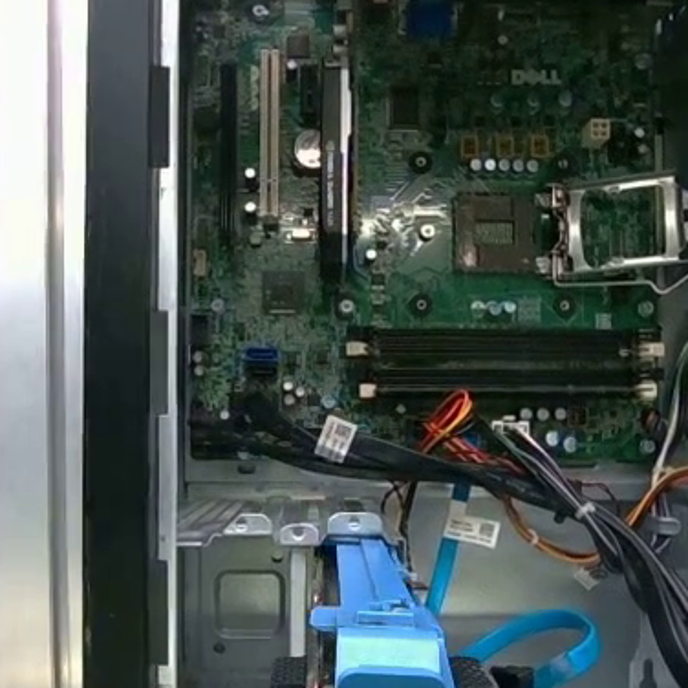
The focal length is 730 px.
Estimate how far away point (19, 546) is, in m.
0.388
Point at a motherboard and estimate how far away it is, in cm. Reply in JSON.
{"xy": [379, 149], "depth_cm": 37.8}
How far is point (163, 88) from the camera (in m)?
0.222
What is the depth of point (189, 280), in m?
0.371
